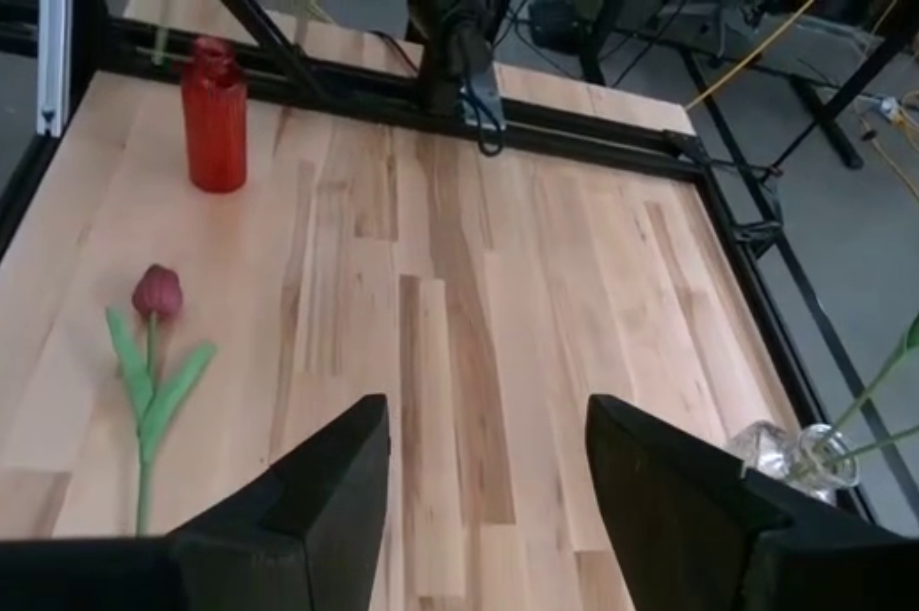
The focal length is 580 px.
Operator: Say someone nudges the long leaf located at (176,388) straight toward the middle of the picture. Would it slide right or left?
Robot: right
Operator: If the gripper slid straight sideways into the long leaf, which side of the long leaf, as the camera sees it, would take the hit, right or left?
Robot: right
